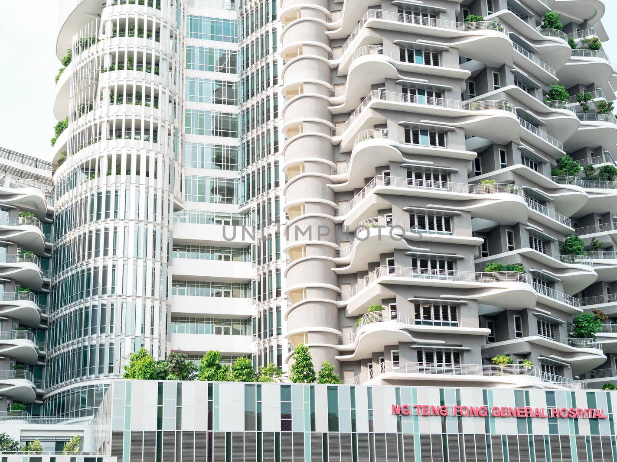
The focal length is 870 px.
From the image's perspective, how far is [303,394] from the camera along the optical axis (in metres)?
72.7

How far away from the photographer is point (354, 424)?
7251 cm

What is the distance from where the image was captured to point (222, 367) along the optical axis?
3112 inches

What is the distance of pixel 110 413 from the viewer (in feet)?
225

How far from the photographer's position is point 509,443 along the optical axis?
74.6 metres

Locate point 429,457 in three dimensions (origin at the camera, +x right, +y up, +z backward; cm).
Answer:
(1013, -1893, -7280)

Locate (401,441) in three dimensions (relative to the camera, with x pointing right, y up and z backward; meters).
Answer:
(7.78, -17.64, -72.89)

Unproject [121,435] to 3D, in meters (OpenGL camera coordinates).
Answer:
(-14.36, -15.71, -67.27)

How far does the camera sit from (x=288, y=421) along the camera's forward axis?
234 ft

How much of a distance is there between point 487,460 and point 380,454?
937 cm

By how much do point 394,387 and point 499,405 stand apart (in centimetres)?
935

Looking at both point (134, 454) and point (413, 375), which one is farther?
point (413, 375)

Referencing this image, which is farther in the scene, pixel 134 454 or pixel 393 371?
pixel 393 371

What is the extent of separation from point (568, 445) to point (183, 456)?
3329cm

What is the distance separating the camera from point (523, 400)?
76051mm

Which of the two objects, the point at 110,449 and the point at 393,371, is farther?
the point at 393,371

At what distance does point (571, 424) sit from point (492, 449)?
7.89m

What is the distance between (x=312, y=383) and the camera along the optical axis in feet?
242

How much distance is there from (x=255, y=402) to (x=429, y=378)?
1705 centimetres

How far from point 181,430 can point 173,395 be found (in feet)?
9.12

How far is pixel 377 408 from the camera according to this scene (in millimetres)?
73423
